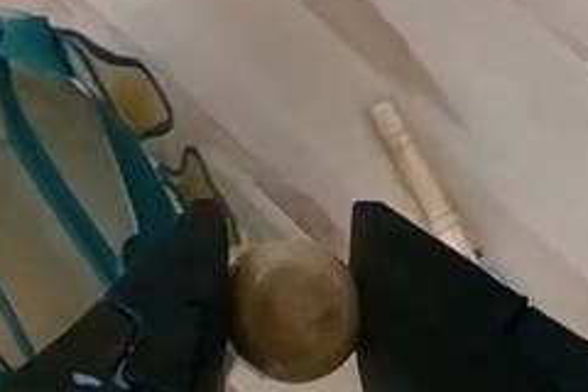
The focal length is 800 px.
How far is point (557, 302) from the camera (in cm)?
42.8
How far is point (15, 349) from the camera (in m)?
0.322
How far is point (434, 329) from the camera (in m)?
0.073
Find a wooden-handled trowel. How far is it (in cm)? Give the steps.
Location: (292, 305)
Edges: (294, 238), (294, 383)
Size in the image = 383 - 238 = 145 px
Actual size ≈ 1.7 cm
Depth = focal length * actual size / size in the image = 800 * 1.7 / 145 = 9.4 cm
